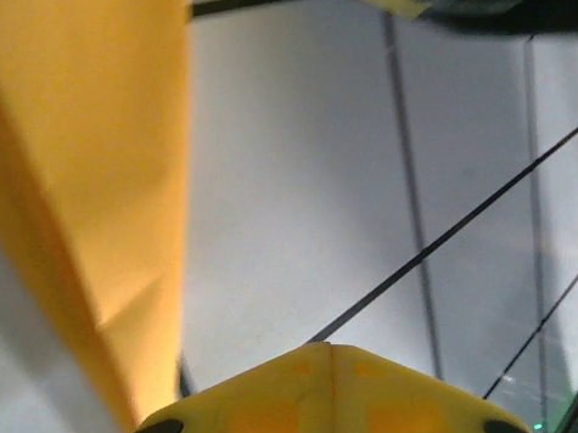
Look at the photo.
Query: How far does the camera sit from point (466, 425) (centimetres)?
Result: 6
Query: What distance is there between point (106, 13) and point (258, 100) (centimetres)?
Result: 4
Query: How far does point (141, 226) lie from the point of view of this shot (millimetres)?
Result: 109
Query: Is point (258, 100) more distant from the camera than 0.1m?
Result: Yes
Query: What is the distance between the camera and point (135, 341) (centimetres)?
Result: 11
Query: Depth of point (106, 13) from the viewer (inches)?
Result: 4
